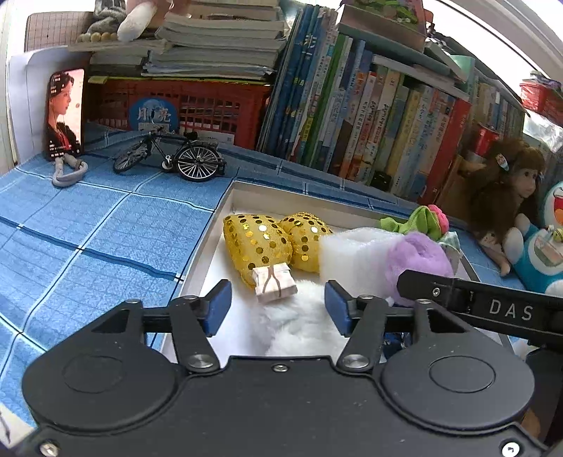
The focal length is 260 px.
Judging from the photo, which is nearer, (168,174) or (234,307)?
(234,307)

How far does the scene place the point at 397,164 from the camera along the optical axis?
0.48m

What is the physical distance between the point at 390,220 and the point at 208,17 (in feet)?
1.33

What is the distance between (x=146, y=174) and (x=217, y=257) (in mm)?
202

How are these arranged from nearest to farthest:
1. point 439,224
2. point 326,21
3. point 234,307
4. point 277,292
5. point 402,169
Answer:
point 277,292 → point 234,307 → point 439,224 → point 326,21 → point 402,169

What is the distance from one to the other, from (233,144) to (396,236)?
0.30 m

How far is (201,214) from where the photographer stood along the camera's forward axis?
0.29 m

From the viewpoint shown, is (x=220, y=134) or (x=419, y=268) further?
(x=220, y=134)

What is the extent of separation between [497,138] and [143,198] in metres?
0.61

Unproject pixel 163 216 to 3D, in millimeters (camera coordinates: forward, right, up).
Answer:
(268, -127, 7)

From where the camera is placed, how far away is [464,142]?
1.360 feet

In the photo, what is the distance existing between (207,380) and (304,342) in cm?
10.8

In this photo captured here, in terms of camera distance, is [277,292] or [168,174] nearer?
[277,292]

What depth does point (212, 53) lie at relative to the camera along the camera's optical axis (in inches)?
12.95

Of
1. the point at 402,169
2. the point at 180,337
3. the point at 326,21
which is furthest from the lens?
the point at 402,169

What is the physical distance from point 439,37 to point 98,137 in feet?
2.30

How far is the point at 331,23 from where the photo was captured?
31.9 centimetres

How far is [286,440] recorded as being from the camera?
3.6cm

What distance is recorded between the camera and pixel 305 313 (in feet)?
0.54

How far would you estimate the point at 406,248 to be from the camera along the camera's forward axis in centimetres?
19.8

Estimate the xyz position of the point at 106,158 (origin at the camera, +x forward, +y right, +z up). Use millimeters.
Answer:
(357, -288, 105)

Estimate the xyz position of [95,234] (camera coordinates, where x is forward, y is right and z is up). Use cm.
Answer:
(22.1, -18.8, -1.2)

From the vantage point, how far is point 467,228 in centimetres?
41.9
